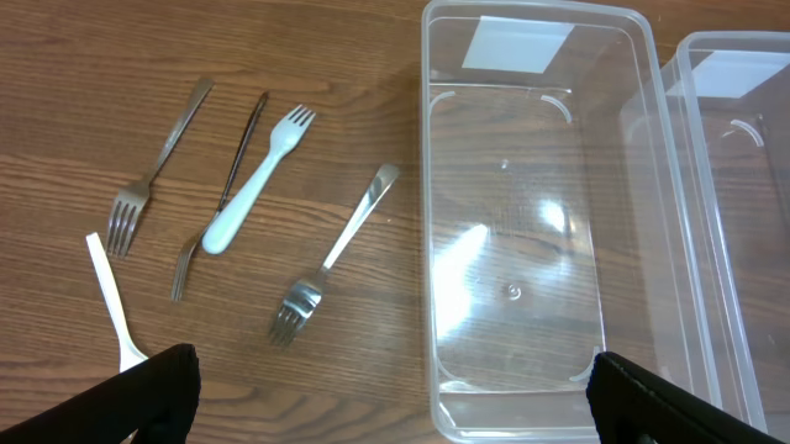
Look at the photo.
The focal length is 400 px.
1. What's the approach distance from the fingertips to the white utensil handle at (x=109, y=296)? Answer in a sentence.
To be level with the white utensil handle at (x=109, y=296), the gripper must still advance 193 mm.
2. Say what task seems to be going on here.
The gripper seems to be sorting or picking up forks, perhaps to put them in the clear bins.
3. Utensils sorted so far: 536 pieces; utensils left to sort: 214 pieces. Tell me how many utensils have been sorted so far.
536 pieces
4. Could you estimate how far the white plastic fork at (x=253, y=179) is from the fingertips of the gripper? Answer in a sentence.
The gap from the gripper tips to the white plastic fork at (x=253, y=179) is around 300 mm.
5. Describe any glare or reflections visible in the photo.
Bright light reflects off the shiny bottom of the nearer clear container.
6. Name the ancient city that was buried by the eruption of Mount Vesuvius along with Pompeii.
Herculaneum was also buried by the eruption in 79 AD.
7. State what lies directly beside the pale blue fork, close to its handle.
A dark, thin-handled metal fork lies right beside it.
